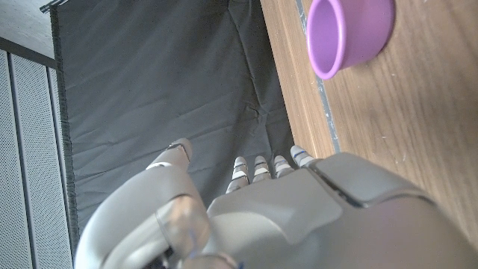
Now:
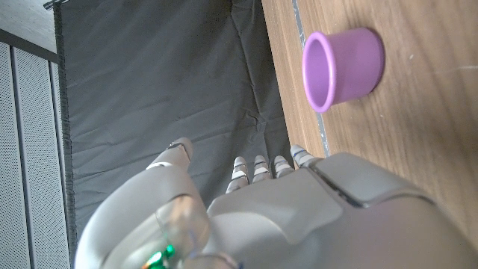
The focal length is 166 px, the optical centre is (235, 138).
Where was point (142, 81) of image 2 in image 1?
[141, 79]
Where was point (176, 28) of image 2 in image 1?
[174, 25]
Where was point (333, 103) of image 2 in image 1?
[341, 67]
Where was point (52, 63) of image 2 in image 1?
[50, 68]
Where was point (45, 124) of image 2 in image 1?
[44, 127]
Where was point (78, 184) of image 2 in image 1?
[79, 186]
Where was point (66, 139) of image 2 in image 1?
[65, 140]
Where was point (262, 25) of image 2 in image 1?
[260, 18]
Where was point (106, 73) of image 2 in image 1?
[104, 73]
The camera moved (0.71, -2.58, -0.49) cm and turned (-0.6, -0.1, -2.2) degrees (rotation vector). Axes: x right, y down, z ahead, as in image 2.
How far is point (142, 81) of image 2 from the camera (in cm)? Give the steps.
Same point in image 1: (141, 79)
Lens distortion: small
Corrected for the turn = (141, 79) rotated by (0.6, 0.1, 2.2) degrees = (143, 74)
Shift in y = 74 − 81 = -7 px, too small to triangulate
Depth by eye ≈ 63.4 cm
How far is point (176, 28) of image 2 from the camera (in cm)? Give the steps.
Same point in image 1: (174, 25)
Lens distortion: small, but non-square pixels can throw off triangulation
Depth by eye ≈ 62.8 cm
